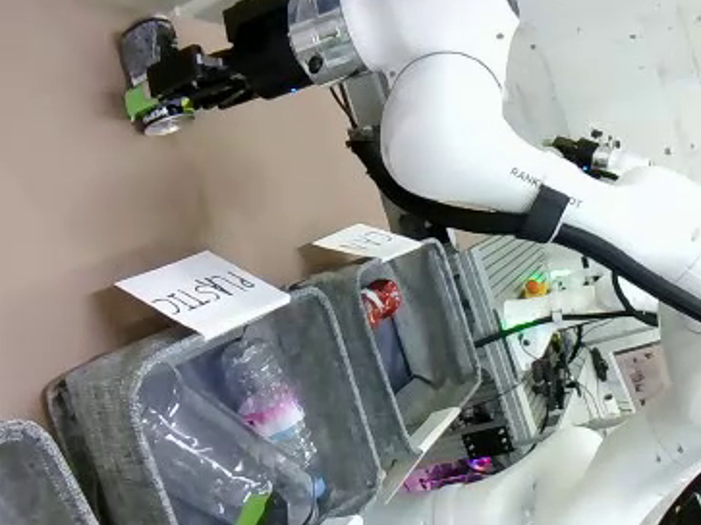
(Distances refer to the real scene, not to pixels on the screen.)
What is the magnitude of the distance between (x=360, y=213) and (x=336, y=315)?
30.7 centimetres

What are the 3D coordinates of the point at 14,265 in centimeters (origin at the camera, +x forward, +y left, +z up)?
(49.6, 25.7, 0.4)

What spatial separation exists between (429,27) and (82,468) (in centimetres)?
42.2

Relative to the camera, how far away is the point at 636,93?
9.588ft

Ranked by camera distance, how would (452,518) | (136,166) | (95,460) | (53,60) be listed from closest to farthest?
(95,460) → (53,60) → (136,166) → (452,518)

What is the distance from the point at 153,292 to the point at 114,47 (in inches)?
10.77

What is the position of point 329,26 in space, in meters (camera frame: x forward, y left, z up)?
(0.553, 0.020, 0.194)

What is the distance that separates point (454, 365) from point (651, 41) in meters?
2.471

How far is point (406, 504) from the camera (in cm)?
97.3

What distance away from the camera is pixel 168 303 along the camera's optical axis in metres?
0.535

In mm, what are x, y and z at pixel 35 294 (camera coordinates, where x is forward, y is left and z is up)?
(507, 244, -19)

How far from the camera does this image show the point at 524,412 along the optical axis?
82.40 inches

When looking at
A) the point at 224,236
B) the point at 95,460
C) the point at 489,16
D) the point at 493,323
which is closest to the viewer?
the point at 95,460

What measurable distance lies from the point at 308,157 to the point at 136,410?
1.851ft

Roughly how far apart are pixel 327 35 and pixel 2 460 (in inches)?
15.69

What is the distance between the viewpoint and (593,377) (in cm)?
263.8

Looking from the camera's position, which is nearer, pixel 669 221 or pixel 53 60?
pixel 669 221

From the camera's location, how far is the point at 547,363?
2.350 meters

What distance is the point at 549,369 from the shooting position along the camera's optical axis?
2.337m

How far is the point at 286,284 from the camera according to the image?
2.662 ft

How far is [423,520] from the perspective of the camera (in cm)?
94.0

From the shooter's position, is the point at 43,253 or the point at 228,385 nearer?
the point at 43,253

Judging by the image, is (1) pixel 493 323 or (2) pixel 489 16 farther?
(1) pixel 493 323
